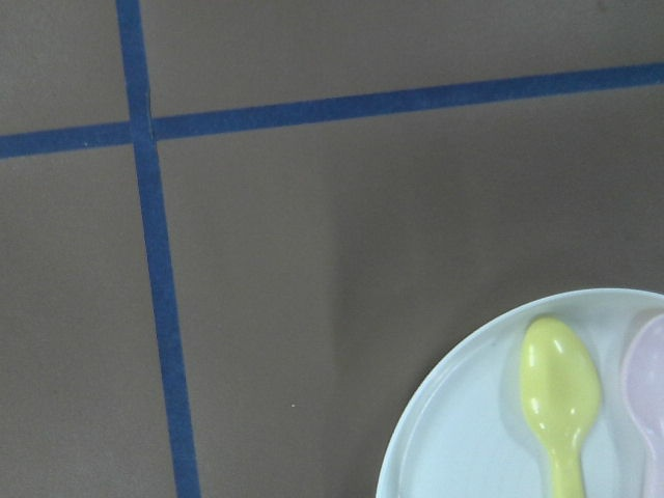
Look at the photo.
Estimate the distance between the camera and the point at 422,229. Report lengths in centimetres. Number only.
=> 21
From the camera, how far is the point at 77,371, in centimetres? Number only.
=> 20
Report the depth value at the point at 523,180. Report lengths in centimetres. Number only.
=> 21
